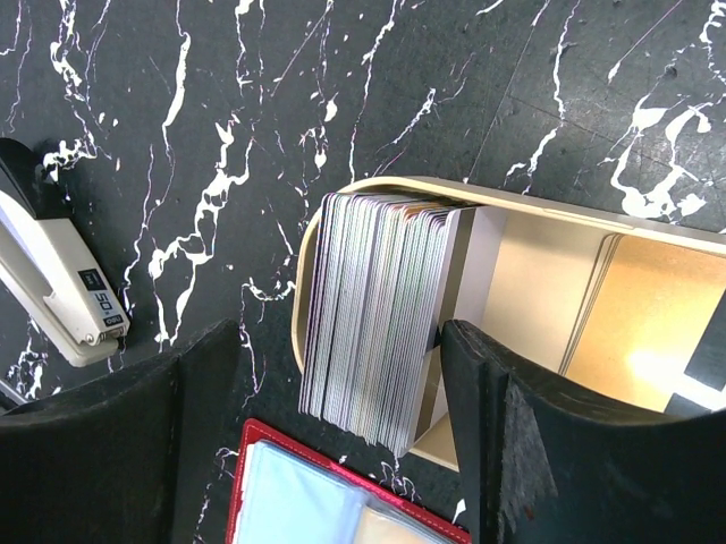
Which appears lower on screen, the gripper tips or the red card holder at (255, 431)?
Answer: the red card holder at (255, 431)
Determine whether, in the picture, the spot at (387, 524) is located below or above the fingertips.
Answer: below
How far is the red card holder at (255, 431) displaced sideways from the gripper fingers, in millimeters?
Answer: 55 left
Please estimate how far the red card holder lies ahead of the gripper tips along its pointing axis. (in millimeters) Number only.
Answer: 15
